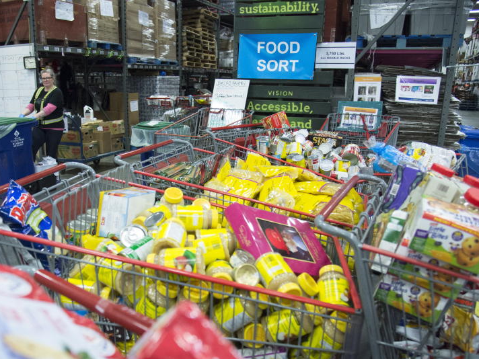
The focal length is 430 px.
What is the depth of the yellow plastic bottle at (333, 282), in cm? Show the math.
Edges: (333, 264), (333, 304)
Physical size ≈ 18.3 cm
Size in the image = 304 - 264 = 40 px
Distance from the camera = focal length × physical size / size in the image = 430 × 18.3 / 40 = 196.7 cm
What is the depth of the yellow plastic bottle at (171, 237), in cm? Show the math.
Edges: (153, 235), (187, 235)
Physical size ≈ 17.2 cm
Size in the image = 187 - 153 = 34 px
Distance from the camera = focal length × physical size / size in the image = 430 × 17.2 / 34 = 217.5 cm
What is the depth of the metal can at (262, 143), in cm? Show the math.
Edges: (264, 135), (264, 154)
Physical size ≈ 20.9 cm
Size in the image = 154 - 135 = 19 px
Distance from the camera = focal length × physical size / size in the image = 430 × 20.9 / 19 = 473.0 cm
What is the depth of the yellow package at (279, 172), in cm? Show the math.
Edges: (259, 171), (299, 172)
Physical size ≈ 35.5 cm
Size in the image = √((299 - 259)² + (172 - 171)²) = 40 px
Distance from the camera = focal length × physical size / size in the image = 430 × 35.5 / 40 = 381.6 cm
